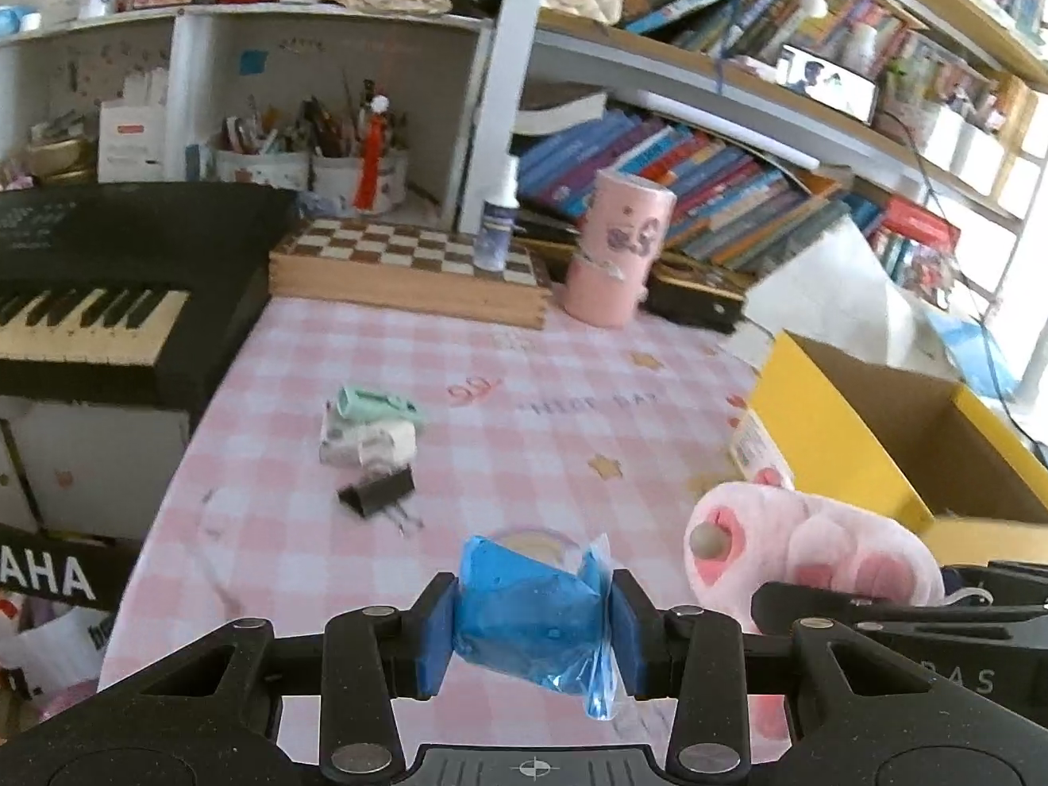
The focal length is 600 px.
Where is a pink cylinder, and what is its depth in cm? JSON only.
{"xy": [618, 248], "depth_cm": 58.1}
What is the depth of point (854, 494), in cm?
31.9
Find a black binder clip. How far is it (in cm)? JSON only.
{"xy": [375, 493], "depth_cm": 33.4}
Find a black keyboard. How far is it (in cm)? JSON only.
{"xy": [50, 290], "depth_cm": 42.5}
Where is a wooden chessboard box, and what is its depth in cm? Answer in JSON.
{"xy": [407, 263], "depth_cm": 54.4}
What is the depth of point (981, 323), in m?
0.840
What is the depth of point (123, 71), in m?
0.645
